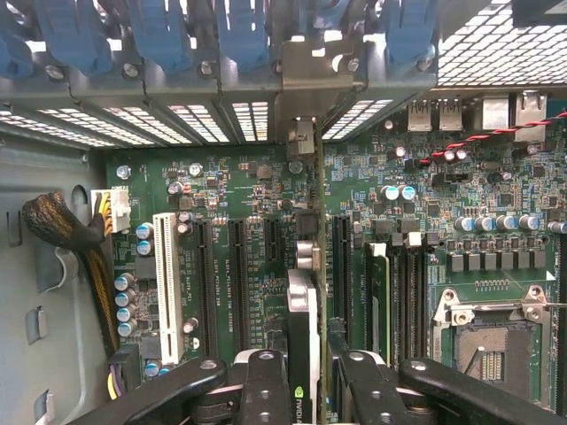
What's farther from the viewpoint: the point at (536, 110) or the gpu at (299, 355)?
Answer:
It would be the point at (536, 110).
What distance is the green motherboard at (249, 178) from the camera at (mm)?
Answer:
Depth: 206mm.
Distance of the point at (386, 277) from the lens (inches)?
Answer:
Looks like 7.2in.
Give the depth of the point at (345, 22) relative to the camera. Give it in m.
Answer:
Looks like 0.091m.
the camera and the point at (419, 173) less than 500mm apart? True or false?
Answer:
true
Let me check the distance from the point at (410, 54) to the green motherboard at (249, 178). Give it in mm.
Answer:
130mm
